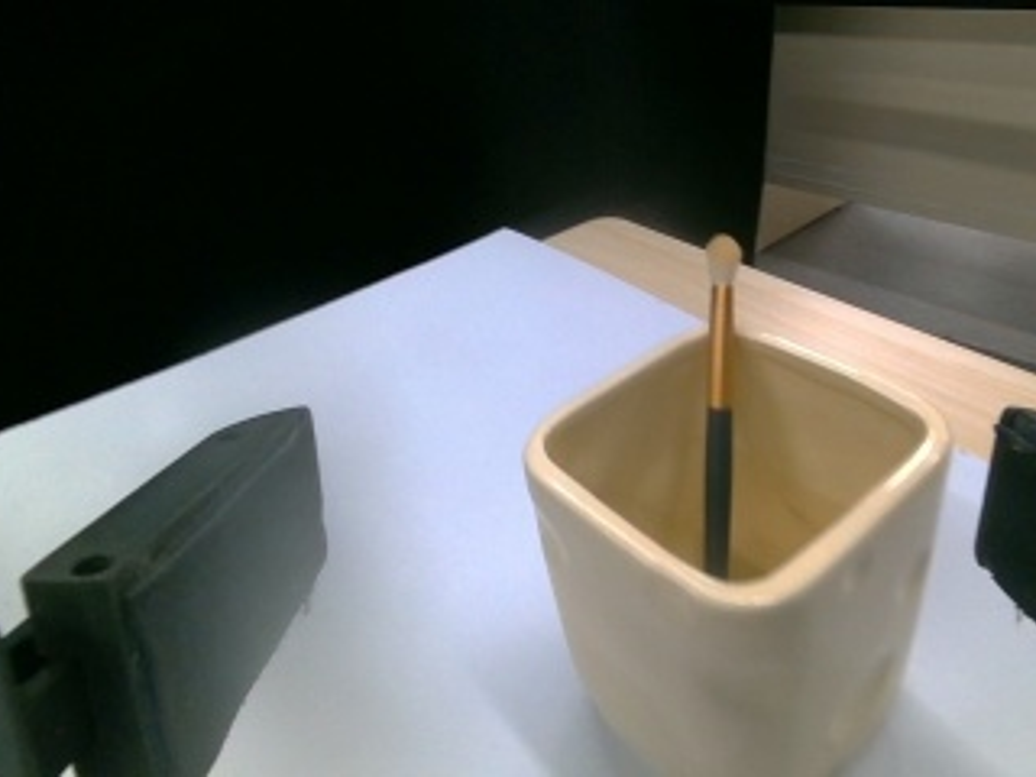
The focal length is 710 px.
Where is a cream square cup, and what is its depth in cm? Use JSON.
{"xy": [739, 671], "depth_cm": 14.3}
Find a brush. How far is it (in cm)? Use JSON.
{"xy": [720, 250], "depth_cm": 19.8}
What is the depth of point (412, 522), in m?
0.317
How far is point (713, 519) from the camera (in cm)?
20.2
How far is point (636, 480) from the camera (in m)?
0.214
